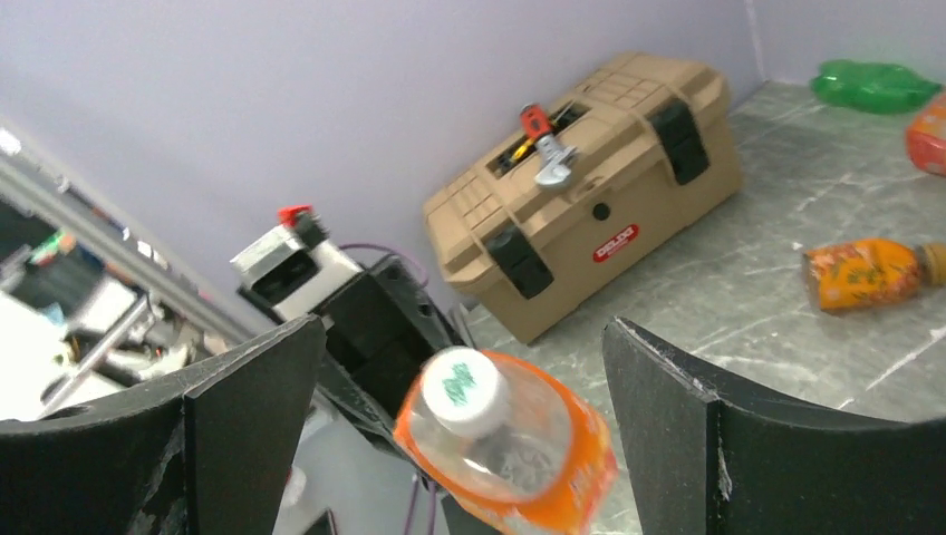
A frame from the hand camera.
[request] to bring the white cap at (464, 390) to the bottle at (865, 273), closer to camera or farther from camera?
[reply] farther
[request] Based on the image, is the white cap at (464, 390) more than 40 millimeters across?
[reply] nope
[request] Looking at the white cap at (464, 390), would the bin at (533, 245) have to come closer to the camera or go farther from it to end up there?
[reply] closer
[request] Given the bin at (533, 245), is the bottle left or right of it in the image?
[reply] right
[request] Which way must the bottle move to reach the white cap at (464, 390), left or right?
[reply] left
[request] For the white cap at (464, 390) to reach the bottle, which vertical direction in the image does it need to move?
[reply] up
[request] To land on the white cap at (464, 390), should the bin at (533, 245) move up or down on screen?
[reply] down
